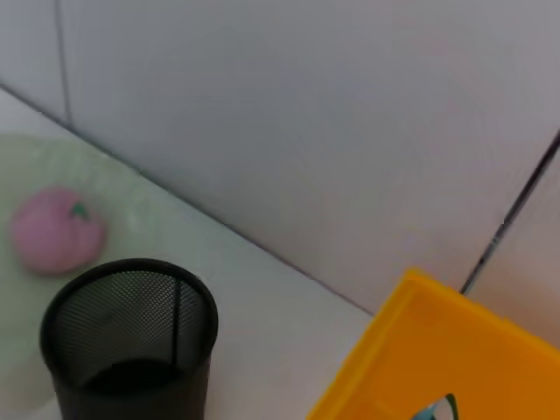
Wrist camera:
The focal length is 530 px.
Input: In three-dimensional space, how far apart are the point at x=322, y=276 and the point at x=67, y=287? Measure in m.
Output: 0.208 meters.
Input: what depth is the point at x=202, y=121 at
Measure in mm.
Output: 417 millimeters.
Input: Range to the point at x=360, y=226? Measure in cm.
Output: 37.7 centimeters.
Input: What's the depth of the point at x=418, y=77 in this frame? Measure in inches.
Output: 11.8 inches.
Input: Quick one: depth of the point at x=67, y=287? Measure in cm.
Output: 27.5 centimeters.
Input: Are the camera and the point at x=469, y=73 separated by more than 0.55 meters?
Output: Nope.
